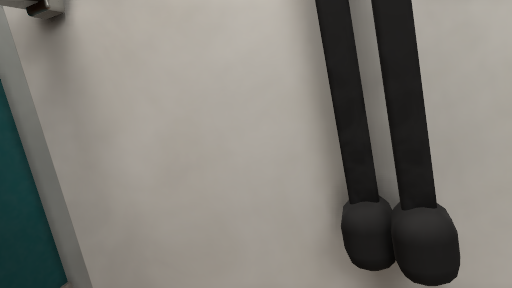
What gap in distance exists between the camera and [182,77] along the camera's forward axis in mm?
687

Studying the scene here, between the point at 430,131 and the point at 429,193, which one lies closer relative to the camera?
the point at 429,193

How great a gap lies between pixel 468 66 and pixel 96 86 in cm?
75.6

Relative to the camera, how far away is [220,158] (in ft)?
2.301

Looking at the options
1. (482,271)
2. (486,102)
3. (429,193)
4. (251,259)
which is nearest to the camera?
(429,193)

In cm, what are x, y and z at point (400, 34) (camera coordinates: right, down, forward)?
(19.8, -15.0, 44.4)

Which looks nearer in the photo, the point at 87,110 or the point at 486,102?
the point at 486,102

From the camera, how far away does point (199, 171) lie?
72.5 centimetres

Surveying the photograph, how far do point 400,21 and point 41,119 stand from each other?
85.3 cm

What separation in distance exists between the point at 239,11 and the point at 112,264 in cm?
72.3

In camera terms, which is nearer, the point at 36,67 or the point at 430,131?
the point at 430,131

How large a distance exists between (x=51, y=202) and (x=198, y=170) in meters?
0.991

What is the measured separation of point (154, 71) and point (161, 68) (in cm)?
1.9

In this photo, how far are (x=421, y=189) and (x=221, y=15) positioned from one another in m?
0.471

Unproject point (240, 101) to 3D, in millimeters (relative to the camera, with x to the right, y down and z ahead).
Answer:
(-32, -86, 659)

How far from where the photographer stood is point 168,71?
0.693m

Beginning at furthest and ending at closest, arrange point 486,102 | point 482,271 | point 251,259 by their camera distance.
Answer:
point 251,259
point 482,271
point 486,102

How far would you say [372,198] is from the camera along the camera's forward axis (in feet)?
1.789

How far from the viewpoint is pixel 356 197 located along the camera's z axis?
55.3 centimetres

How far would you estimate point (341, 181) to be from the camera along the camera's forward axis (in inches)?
24.86

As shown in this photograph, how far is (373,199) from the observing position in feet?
1.789

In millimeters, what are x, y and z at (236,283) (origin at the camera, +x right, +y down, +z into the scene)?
(-46, 328, 761)

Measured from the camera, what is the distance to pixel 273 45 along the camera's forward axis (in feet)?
2.014
